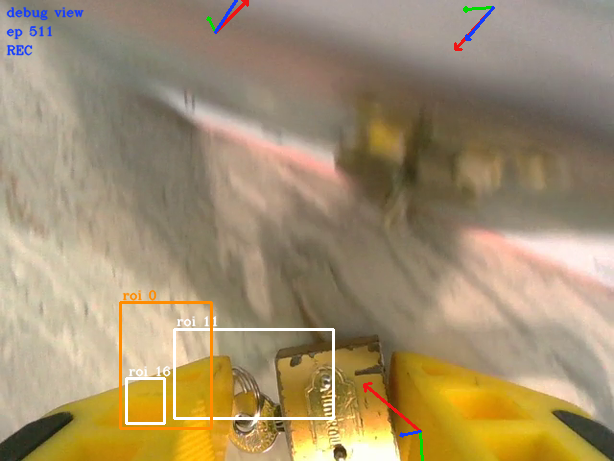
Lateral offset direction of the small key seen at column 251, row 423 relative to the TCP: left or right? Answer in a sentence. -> In this image, the small key seen at column 251, row 423 sits on the gripper's left.
